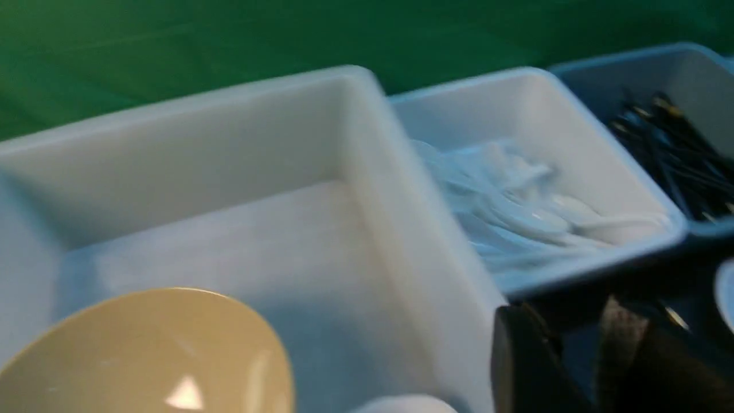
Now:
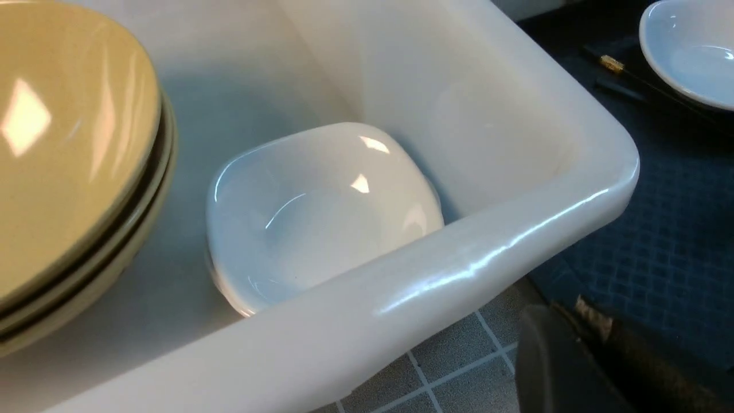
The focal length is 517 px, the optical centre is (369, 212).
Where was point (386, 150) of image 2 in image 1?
out of view
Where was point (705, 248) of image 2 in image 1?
out of view
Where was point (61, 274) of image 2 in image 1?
out of view
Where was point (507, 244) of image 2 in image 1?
out of view
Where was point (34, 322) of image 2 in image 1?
out of view
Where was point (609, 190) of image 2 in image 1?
out of view
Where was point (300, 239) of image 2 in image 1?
out of view
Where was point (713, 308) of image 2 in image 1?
out of view
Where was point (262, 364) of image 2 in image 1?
out of view
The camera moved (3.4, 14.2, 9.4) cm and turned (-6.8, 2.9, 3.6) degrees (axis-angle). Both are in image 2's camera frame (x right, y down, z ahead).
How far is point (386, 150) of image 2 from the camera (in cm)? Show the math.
Match in image 1: out of view, so can't triangulate
Estimated depth ≈ 31.5 cm
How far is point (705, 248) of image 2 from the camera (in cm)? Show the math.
Match in image 1: out of view, so can't triangulate
Estimated depth ≈ 33.7 cm
